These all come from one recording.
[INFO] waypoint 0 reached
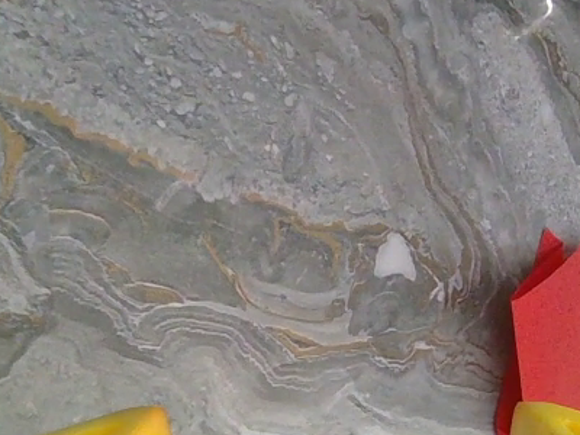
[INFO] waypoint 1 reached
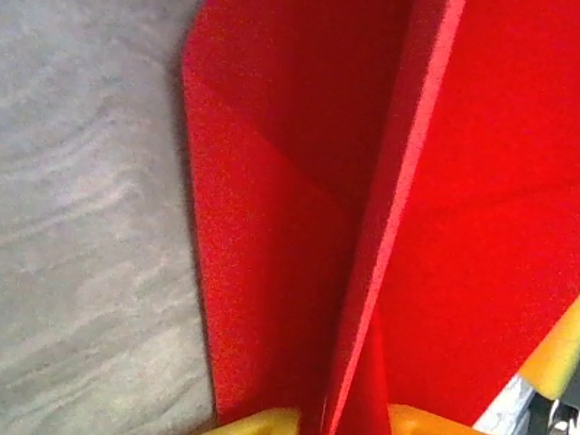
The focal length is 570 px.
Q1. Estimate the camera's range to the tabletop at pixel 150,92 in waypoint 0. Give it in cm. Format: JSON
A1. {"value_cm": 16.8}

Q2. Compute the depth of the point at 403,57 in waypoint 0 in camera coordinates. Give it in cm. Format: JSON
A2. {"value_cm": 22.5}

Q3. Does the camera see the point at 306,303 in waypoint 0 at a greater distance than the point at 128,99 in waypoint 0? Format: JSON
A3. {"value": true}

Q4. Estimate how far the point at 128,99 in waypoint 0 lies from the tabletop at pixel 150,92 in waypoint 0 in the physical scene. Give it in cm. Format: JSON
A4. {"value_cm": 0.7}

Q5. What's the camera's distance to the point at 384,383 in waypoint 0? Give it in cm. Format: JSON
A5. {"value_cm": 21.1}

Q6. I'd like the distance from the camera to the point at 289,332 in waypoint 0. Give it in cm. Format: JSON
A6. {"value_cm": 18.9}

